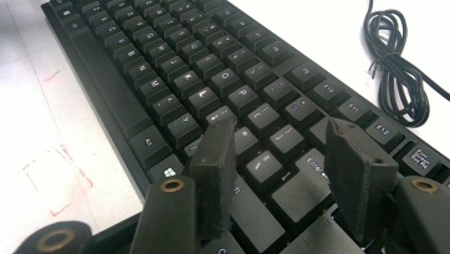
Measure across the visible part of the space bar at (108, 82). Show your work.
Physical span ≈ 1.7 cm
Edges: (98, 90), (121, 75)
Span in pixels = √((121 − 98)² + (90 − 75)²) = 27 px
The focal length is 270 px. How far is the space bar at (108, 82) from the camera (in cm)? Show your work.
Distance from the camera = focal length × physical span ÷ span in pixels = 270 × 1.7 ÷ 27 = 17.0 cm
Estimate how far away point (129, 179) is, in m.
0.153
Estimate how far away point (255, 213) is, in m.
0.119
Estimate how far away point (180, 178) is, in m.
0.072
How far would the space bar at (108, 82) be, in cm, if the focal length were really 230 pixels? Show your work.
Distance from the camera = focal length × physical span ÷ span in pixels = 230 × 1.7 ÷ 27 = 14.5 cm
